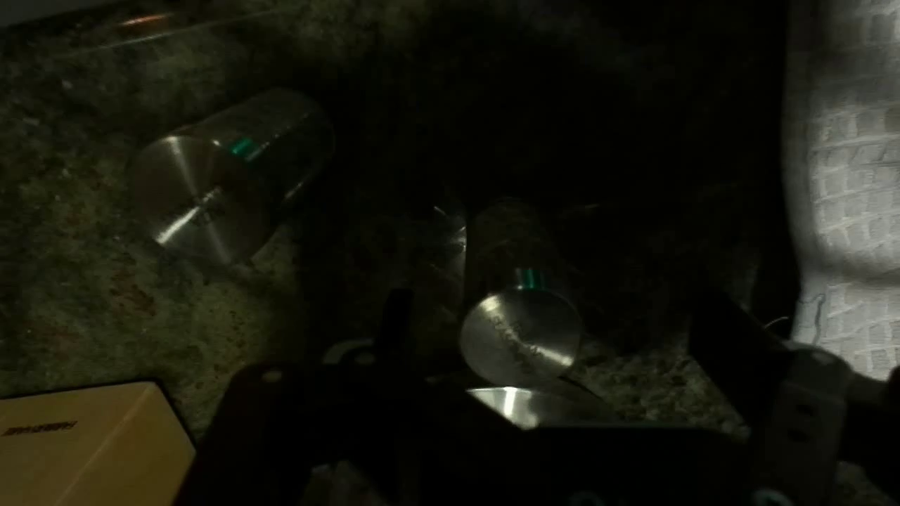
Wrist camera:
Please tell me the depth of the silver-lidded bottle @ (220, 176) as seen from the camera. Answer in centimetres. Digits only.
15.8
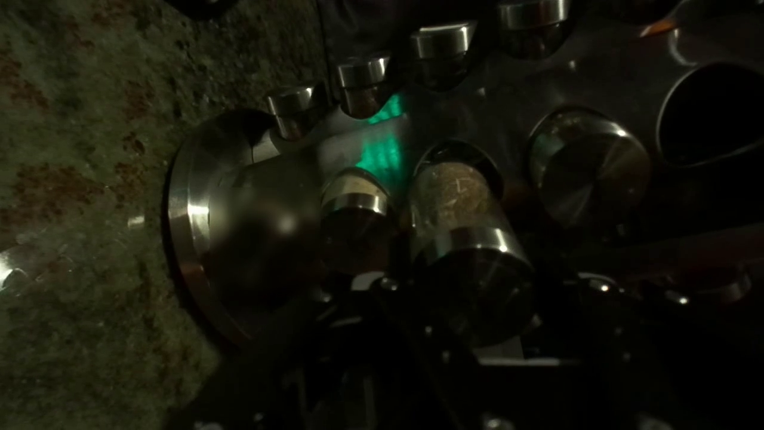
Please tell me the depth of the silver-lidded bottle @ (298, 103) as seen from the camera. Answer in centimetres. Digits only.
29.9
